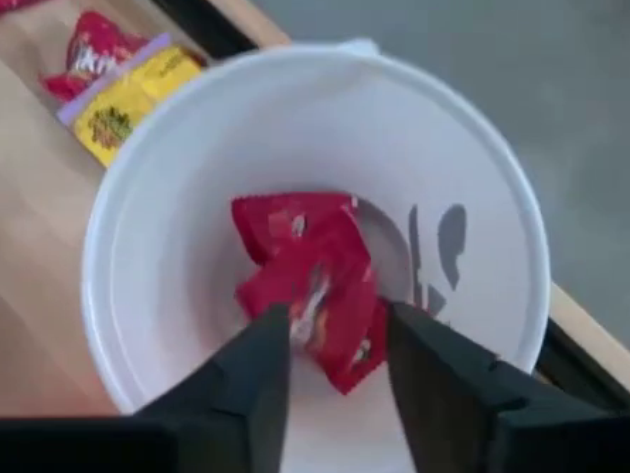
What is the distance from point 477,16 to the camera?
130.6cm

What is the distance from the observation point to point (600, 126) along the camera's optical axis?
1240mm

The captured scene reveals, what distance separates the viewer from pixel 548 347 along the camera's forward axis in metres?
0.240

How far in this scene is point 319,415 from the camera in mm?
198

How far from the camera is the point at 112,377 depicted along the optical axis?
0.133 m

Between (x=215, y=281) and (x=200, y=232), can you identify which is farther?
(x=215, y=281)

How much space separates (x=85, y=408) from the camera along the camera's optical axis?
9.33 inches

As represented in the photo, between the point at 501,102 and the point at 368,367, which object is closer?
the point at 368,367

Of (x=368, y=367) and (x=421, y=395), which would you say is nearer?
(x=421, y=395)

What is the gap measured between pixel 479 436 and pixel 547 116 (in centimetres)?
136.3

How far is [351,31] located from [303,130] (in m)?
1.210

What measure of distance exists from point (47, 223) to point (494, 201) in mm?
237

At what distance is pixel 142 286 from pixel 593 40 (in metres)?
1.519

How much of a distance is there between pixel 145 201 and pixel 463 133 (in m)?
0.114

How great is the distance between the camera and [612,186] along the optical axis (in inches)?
47.31

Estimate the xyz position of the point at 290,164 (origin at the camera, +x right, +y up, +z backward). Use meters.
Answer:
(-0.012, 0.034, -0.221)

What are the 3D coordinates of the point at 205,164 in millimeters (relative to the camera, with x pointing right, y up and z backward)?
(-45, 29, -188)

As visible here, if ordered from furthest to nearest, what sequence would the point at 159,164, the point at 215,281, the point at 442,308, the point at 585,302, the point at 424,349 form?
the point at 585,302 > the point at 215,281 > the point at 442,308 > the point at 159,164 > the point at 424,349

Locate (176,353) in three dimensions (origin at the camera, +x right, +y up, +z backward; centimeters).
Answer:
(-5.5, -4.6, -18.0)

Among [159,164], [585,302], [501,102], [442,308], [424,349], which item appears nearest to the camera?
[424,349]

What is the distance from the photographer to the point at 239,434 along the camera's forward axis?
55 millimetres

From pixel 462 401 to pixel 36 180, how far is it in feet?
0.906

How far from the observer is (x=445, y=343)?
0.082 meters
